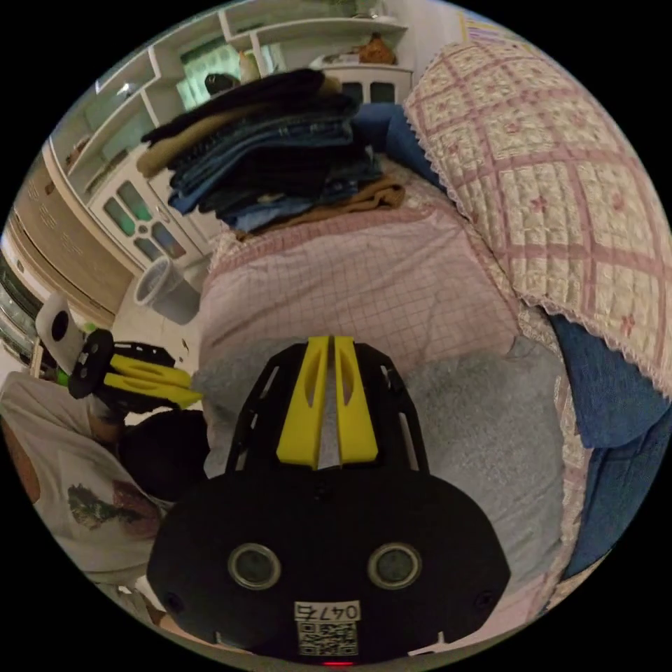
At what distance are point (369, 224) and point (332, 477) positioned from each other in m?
0.458

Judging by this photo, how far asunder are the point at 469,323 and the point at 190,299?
1565mm

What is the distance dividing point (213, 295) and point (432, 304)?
0.458 m

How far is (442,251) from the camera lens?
342 mm

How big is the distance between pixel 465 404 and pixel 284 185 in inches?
22.54

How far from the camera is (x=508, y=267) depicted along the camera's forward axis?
0.957 ft

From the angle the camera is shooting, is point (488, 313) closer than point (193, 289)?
Yes

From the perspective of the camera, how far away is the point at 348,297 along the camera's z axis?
12.88 inches

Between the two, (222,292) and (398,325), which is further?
(222,292)

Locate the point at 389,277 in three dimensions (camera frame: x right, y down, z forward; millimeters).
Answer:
(90, -114, 331)

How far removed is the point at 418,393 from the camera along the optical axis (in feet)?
0.822

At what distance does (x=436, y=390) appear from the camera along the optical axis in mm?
248

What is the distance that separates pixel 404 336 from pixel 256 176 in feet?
1.547

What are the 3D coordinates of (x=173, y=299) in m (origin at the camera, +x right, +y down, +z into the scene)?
(-1.097, -0.276, 1.012)

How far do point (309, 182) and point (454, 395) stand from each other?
20.72 inches

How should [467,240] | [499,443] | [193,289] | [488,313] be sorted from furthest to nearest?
[193,289] → [467,240] → [488,313] → [499,443]

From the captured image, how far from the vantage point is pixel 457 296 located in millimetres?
306

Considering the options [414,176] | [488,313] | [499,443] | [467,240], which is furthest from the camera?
[414,176]

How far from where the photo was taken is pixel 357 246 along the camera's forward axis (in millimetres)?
366

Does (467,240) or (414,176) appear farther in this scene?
(414,176)

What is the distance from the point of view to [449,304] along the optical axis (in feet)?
0.993

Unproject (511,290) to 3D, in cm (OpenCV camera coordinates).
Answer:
(35.1, -10.3, 29.9)

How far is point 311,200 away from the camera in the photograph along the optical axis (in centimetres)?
42.4
